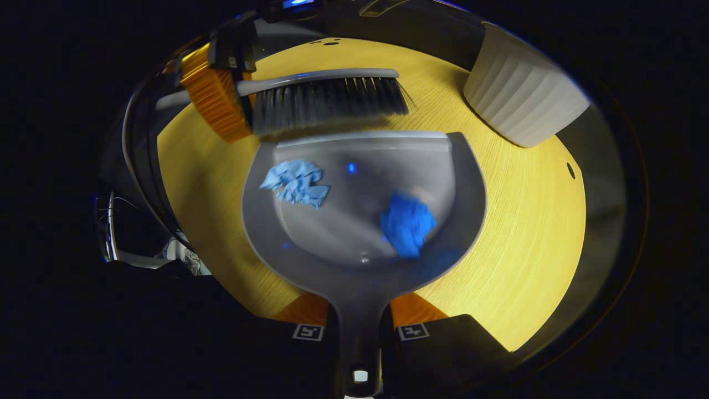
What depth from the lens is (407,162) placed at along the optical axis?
151mm

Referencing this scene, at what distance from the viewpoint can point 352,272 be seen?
0.424 ft

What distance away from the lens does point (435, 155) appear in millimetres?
151

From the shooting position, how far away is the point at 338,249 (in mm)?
143

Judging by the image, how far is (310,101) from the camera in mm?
113

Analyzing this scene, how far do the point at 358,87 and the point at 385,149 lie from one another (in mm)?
69

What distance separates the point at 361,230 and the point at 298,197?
0.065 meters

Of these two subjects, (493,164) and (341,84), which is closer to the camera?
(341,84)

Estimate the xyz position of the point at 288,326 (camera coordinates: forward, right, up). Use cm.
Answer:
(6.2, -3.3, -6.8)

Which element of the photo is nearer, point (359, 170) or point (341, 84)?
point (341, 84)

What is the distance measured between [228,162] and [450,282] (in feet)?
0.906

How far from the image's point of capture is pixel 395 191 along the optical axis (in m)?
0.148

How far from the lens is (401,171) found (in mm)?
151

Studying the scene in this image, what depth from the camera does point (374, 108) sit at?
12.4 centimetres

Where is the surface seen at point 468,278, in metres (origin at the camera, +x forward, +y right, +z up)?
(0.130, 0.108, -0.081)

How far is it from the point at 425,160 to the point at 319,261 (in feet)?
0.449

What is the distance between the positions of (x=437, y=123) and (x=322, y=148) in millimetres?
141

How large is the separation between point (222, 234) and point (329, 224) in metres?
0.119

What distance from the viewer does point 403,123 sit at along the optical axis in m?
0.175

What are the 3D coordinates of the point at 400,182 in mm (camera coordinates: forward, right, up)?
(149, 39, 21)
